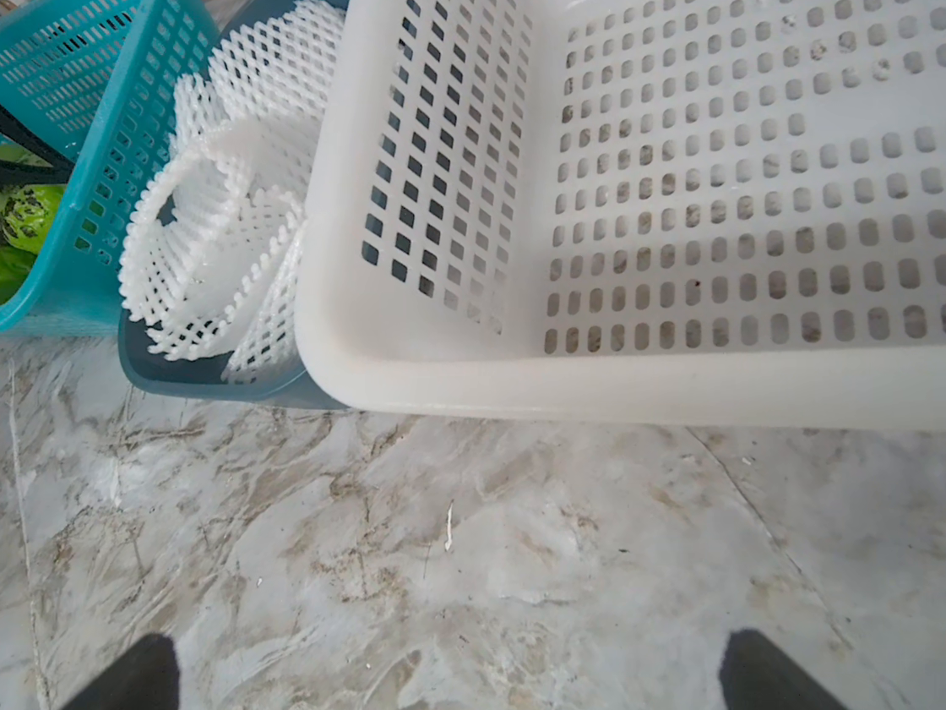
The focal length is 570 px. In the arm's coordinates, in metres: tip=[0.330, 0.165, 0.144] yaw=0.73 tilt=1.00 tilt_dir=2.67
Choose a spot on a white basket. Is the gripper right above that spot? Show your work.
White basket: at (798, 128)
Spot straight below the gripper: (638, 645)
Gap right in the picture ≈ 0.086 m
Gap up in the picture ≈ 0.170 m
Picture right, in the arm's axes = (cos(yaw), sin(yaw)) = (cos(0.73), sin(0.73)) = (0.745, 0.667)
Picture up, in the arm's axes = (-sin(yaw), cos(yaw)) = (-0.667, 0.745)
Move = gap right * picture right + gap up * picture up = 0.086 * (0.745, 0.667) + 0.170 * (-0.667, 0.745) = (-0.049, 0.184) m
Target = tip + move = (0.330, 0.165) + (-0.049, 0.184) = (0.281, 0.349) m
Length of the move = sqrt((-0.049)^2 + 0.184^2) = 0.190 m
Lined up (within 0.02 m)? 0.190 >= 0.02, so no
